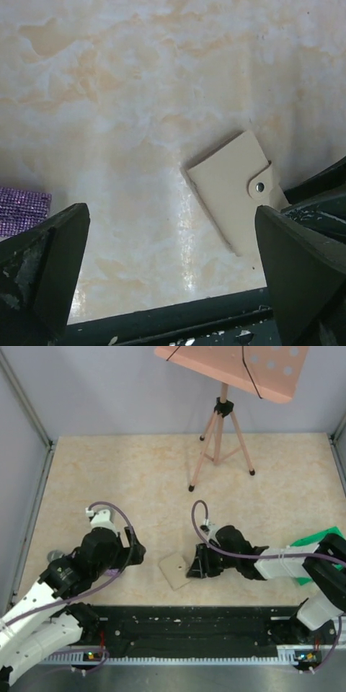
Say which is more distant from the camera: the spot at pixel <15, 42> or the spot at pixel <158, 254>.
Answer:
The spot at pixel <158, 254>.
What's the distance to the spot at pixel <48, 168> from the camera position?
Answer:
25.7 cm.
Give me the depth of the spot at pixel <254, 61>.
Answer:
32.0 cm.
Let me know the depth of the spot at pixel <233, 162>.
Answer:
30.0 cm.
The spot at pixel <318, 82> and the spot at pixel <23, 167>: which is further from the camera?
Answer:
The spot at pixel <318, 82>.
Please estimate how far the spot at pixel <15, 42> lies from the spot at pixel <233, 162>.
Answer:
21.3 cm.
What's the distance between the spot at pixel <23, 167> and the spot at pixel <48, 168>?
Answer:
1.9 cm.
